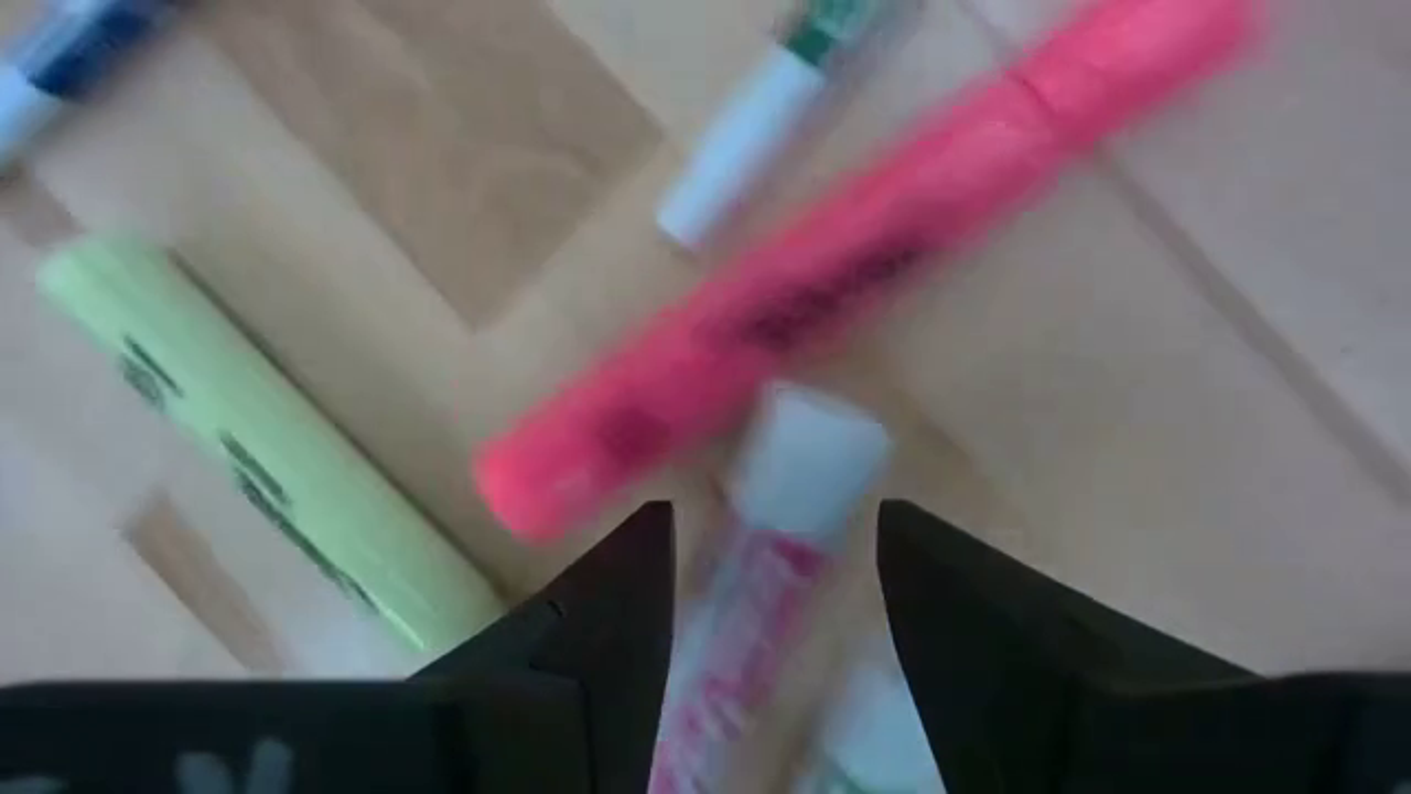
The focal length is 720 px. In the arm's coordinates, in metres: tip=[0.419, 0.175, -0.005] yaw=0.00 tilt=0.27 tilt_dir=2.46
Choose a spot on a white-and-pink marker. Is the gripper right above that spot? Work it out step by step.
White-and-pink marker: pixel (761, 563)
Going straight down, the gripper lands at: (775, 521)
Error right in the picture: about -0.001 m
Error up in the picture: about -0.003 m
Picture right, in the arm's axes = (cos(yaw), sin(yaw)) = (cos(0.00), sin(0.00)) = (1.000, 0.000)
Picture up, in the arm's axes = (-sin(yaw), cos(yaw)) = (0.000, 1.000)
Move = error right * picture right + error up * picture up = -0.001 * (1.000, 0.000) + (-0.003) * (0.000, 1.000) = (-0.001, -0.003) m
New position = tip + move = (0.419, 0.175) + (-0.001, -0.003) = (0.418, 0.172) m
Distance to move = sqrt((-0.001)^2 + (-0.003)^2) = 0.003 m
Lined up (within 0.02 m)? 0.003 < 0.02, so yes
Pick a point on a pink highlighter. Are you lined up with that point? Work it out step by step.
Pink highlighter: pixel (858, 254)
Going straight down, the gripper lands at: (775, 521)
Error right in the picture: about 0.011 m
Error up in the picture: about 0.040 m
Picture right, in the arm's axes = (cos(yaw), sin(yaw)) = (cos(0.00), sin(0.00)) = (1.000, 0.000)
Picture up, in the arm's axes = (-sin(yaw), cos(yaw)) = (0.000, 1.000)
Move = error right * picture right + error up * picture up = 0.011 * (1.000, 0.000) + 0.040 * (0.000, 1.000) = (0.011, 0.040) m
New position = tip + move = (0.419, 0.175) + (0.011, 0.040) = (0.430, 0.215) m
Distance to move = sqrt(0.011^2 + 0.040^2) = 0.041 m
Lined up (within 0.02 m)? 0.041 >= 0.02, so no
